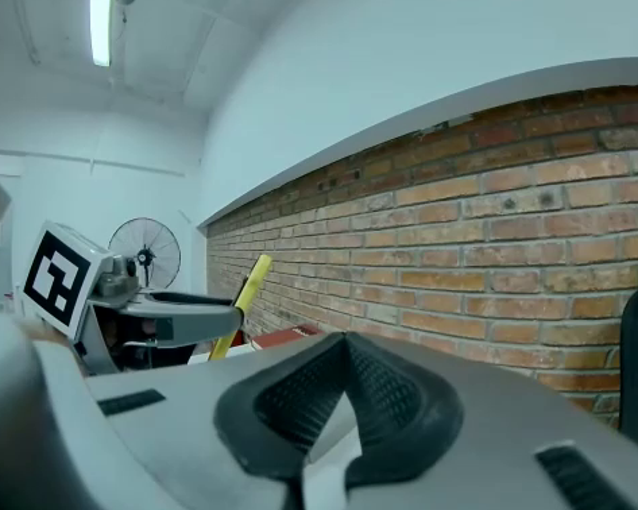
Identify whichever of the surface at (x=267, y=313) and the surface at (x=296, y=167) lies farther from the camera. The surface at (x=267, y=313) lies farther out.
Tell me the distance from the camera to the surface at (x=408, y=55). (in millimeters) About 326mm.
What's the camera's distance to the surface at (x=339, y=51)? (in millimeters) Looks like 504mm.
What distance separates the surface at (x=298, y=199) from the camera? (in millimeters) 913mm from the camera.
